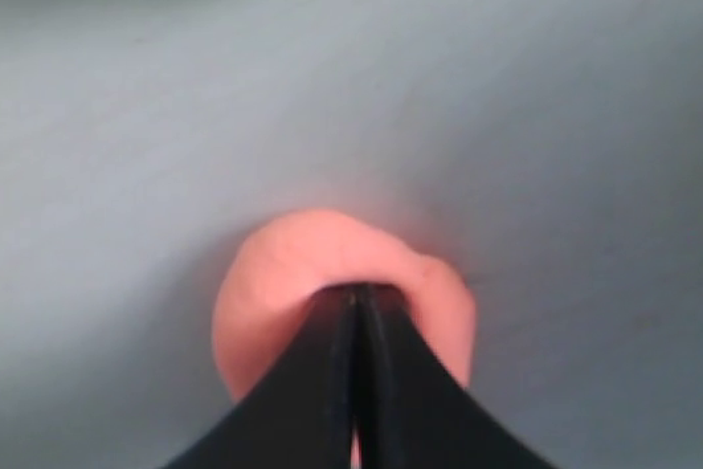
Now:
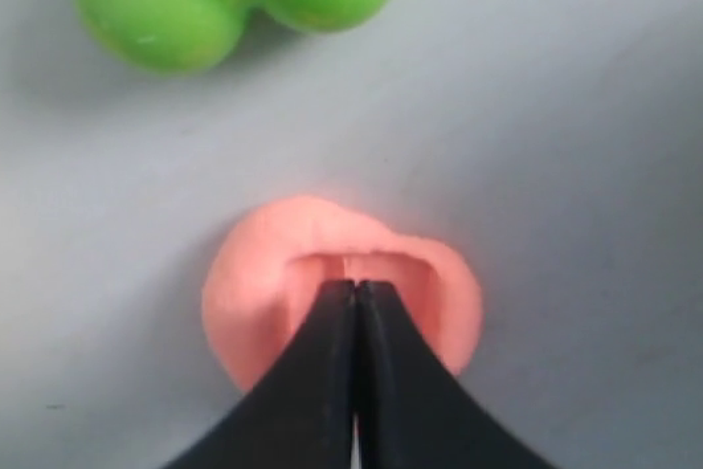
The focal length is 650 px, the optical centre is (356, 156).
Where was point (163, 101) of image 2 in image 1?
out of view
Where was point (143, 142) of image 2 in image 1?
[95, 44]
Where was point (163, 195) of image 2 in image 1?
[116, 108]
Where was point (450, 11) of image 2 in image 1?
out of view
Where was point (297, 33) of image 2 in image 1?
out of view
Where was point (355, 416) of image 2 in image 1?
on the gripper
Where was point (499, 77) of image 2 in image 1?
out of view
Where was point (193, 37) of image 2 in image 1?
out of view
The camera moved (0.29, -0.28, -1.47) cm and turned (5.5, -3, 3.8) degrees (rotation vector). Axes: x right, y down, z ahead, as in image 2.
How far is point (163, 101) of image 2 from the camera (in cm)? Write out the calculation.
In image 1: out of view, so can't triangulate
Depth ~ 13.4 cm
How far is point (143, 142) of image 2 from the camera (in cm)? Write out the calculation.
In image 1: (95, 44)
Lens distortion: small
Corrected for the turn = (95, 44) rotated by (-5.5, 3, -3.8) degrees = (132, 125)
Shift in y = 125 - 142 = -17 px
Pixels from centre = 125 - 156 = -31 px
Depth = (focal length * move down - pixels from centre * move ahead) / shift = (650 * (-0.28) - (-31) * (-1.47)) / (-17) = (-182 - 45.57) / (-17) = -227.57 / (-17) = 13.4 cm
